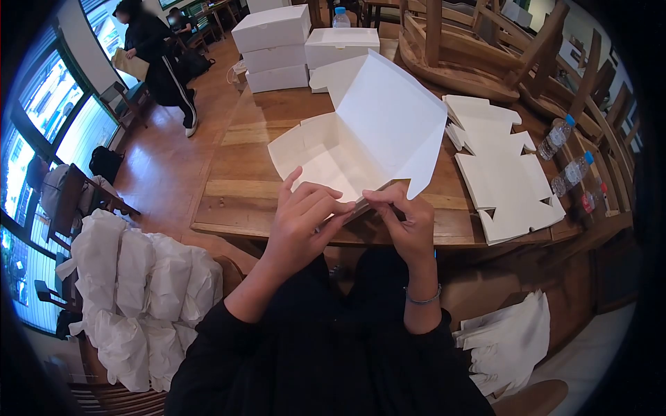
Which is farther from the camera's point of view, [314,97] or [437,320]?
[314,97]

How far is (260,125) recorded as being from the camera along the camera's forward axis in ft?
1.489

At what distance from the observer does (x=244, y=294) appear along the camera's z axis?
0.273 m

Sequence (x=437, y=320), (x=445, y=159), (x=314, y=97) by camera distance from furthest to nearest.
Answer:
(x=314, y=97), (x=445, y=159), (x=437, y=320)

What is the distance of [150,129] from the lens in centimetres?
179.9

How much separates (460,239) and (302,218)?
274mm

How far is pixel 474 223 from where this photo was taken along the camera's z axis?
1.038ft

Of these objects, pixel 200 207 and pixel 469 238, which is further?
pixel 200 207

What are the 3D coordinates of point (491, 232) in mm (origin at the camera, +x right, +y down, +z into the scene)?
(286, 53, 282)

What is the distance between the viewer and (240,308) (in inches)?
10.78

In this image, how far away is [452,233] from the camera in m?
0.317

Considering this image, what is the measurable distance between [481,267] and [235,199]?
2.257 feet

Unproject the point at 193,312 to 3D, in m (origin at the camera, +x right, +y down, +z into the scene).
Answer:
(-0.332, 0.278, 0.412)

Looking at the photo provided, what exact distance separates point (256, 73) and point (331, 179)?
0.357 m

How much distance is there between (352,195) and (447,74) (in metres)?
0.435

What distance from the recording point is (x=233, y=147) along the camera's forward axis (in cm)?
43.5

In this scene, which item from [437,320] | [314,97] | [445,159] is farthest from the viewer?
[314,97]

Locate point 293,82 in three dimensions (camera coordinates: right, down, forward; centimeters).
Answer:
(-8.0, -31.2, 48.6)

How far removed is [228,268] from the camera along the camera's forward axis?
0.609 m

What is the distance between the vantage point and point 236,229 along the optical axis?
0.355 meters

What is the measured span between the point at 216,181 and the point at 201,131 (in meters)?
1.515

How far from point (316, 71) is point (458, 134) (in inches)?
12.12
